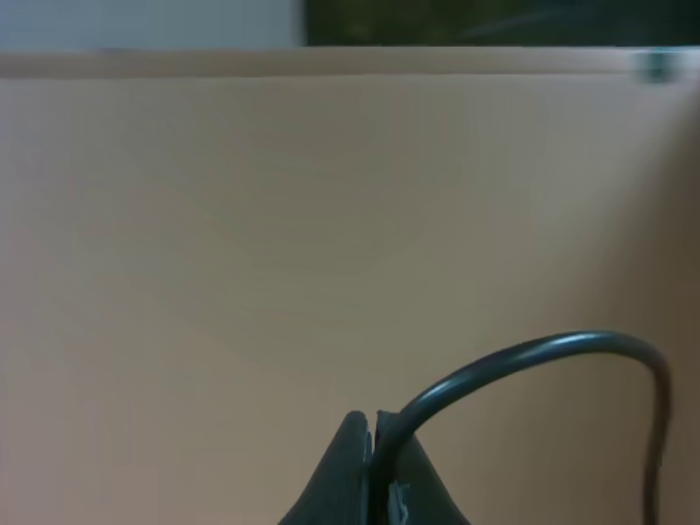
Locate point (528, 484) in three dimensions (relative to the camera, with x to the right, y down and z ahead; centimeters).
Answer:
(26.7, 33.2, 68.7)

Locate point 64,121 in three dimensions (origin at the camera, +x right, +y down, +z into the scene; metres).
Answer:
(-0.322, -0.160, 0.551)

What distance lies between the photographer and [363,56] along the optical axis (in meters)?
0.575

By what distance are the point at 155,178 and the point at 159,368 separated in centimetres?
23.9

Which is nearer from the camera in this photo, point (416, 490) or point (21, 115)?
point (416, 490)

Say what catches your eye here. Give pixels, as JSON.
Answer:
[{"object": "cord", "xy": [556, 347]}]

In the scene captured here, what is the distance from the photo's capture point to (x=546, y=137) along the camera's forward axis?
607 millimetres

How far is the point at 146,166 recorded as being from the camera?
22.47 inches

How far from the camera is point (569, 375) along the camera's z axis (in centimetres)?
66.2

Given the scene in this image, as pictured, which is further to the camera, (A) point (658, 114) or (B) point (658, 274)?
(B) point (658, 274)

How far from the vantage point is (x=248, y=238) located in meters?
0.597

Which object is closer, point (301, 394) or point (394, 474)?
point (394, 474)

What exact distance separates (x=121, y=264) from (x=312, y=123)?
28.9 cm

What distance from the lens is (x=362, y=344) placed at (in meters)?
0.636

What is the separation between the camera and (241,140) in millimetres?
575

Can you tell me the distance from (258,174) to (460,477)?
20.06 inches

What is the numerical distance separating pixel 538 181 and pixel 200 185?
43.4 centimetres

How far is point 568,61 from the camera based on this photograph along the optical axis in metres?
0.590
